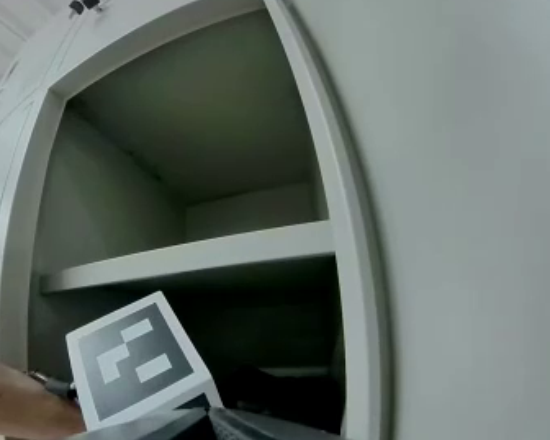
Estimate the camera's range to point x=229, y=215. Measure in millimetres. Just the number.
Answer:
565
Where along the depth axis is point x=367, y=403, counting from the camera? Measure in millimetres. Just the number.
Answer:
70
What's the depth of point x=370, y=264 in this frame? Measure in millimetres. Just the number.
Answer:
89
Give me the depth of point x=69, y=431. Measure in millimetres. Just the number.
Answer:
84
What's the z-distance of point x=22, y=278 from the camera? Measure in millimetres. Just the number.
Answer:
138
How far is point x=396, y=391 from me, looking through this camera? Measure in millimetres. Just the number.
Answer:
73
